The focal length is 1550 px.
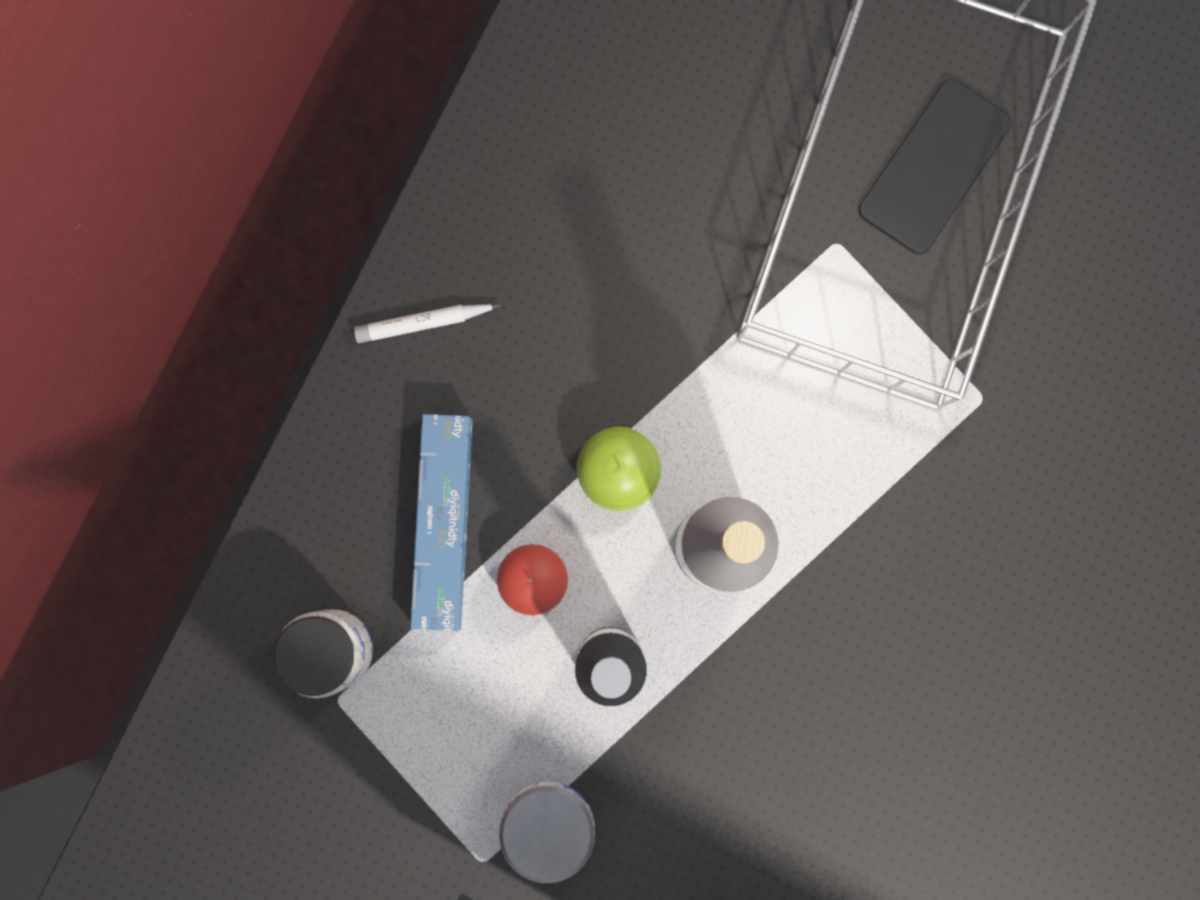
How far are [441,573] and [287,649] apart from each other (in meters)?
0.153

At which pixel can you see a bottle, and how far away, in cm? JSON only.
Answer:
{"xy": [610, 667], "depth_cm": 118.7}

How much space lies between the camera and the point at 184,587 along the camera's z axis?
2125 mm

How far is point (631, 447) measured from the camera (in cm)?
136.5

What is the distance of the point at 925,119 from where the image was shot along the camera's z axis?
4.737 ft

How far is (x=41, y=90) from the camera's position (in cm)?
109.2

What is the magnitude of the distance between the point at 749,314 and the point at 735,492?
178 mm

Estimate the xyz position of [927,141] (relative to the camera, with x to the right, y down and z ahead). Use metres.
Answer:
(0.304, -0.287, 1.442)

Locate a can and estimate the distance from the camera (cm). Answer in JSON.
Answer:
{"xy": [547, 832], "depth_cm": 137.1}

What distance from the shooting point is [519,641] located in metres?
1.418

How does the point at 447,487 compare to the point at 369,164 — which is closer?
the point at 447,487

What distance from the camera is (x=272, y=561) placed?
1.425 meters

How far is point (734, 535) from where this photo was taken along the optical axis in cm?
112.4

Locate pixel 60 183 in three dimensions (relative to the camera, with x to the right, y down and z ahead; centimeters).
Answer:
(-41.3, -20.4, 118.9)

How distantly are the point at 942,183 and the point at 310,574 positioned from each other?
68.6cm

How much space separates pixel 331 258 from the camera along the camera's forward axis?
2.051 metres

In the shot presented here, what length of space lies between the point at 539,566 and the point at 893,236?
17.63 inches

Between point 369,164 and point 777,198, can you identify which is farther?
point 369,164
